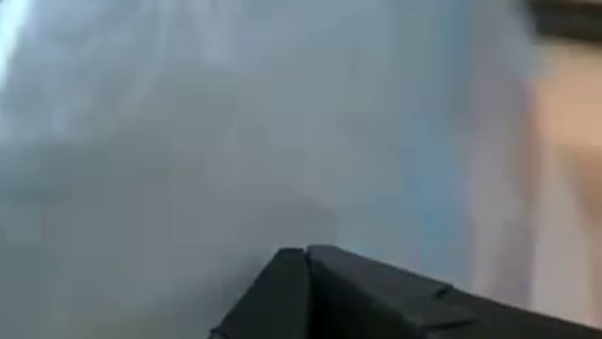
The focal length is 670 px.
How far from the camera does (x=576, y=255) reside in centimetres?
31.1

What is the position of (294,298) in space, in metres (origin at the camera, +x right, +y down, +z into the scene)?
(-0.001, 0.016, 0.085)

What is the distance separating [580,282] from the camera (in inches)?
12.01

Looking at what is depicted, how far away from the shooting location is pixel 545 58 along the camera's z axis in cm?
37.4

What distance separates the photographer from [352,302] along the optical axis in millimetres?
85

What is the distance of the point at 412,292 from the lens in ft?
0.272

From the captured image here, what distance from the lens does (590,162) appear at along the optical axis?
33.3cm

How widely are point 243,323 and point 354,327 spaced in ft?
0.042

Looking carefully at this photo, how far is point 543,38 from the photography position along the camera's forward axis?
379 millimetres

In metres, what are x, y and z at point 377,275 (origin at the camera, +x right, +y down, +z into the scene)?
(0.010, 0.014, 0.090)

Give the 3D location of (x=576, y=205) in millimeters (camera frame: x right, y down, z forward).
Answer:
(129, 17, 328)

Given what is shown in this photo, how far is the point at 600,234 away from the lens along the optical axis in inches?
12.46

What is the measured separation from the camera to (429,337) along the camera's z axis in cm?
6.5
